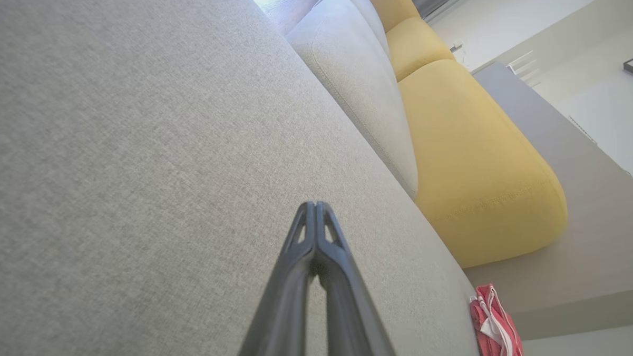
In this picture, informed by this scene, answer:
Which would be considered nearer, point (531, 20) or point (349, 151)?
point (349, 151)

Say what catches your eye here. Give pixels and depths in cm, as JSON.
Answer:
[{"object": "garment", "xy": [495, 325], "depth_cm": 43.6}]

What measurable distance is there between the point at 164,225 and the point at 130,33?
0.444ft

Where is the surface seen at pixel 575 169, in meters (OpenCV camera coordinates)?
(0.899, -0.029, 0.868)

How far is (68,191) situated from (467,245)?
3.044 ft

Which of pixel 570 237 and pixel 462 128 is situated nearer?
pixel 570 237

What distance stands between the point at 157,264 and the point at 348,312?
11.3 centimetres

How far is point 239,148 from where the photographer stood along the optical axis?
0.648 feet

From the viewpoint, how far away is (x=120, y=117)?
0.141 metres

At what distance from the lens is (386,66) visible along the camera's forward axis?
1208mm

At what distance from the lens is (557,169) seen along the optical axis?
0.911m

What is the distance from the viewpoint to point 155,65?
6.82 inches

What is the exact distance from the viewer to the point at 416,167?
844mm

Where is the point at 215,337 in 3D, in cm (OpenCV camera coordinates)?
(-5.5, 8.8, 13.5)

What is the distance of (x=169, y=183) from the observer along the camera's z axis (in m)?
0.148

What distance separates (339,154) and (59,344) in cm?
28.4

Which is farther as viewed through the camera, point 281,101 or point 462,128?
point 462,128

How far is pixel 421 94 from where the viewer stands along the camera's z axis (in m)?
1.311
